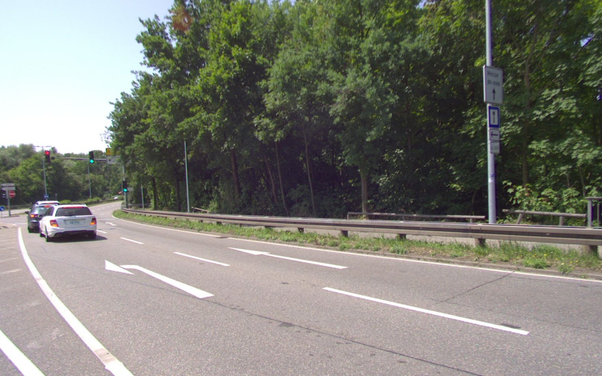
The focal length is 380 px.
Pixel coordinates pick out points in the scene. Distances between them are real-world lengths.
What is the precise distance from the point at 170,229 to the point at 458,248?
50.8ft

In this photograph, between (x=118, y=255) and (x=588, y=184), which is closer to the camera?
(x=118, y=255)

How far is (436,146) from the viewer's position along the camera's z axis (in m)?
16.5

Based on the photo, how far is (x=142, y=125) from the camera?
29.7 metres

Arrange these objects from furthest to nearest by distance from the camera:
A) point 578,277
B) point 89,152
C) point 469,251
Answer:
1. point 89,152
2. point 469,251
3. point 578,277

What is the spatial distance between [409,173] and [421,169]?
175 centimetres

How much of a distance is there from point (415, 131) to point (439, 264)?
8.78 metres

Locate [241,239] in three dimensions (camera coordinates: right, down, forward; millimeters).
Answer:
(-2296, 1938, 14468)

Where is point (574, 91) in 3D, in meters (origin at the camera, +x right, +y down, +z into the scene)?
(7.96, -2.73, 11.61)

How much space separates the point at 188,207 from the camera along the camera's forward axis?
2978 centimetres

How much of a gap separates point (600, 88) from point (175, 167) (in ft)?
94.2

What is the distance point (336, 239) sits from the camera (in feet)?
38.2

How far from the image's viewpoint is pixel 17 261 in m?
9.65

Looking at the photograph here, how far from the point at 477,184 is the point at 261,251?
7.57 meters

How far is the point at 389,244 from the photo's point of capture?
9998 millimetres

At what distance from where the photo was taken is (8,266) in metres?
8.71

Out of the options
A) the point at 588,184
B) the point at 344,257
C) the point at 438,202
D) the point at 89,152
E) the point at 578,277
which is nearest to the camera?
the point at 578,277

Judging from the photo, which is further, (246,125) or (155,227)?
(155,227)

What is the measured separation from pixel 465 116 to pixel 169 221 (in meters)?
16.5

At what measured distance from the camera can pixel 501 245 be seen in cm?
960

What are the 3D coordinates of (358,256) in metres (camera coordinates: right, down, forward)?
(1.45, 1.70, 9.64)

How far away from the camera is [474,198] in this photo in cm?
1620

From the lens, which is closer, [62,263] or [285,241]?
[62,263]
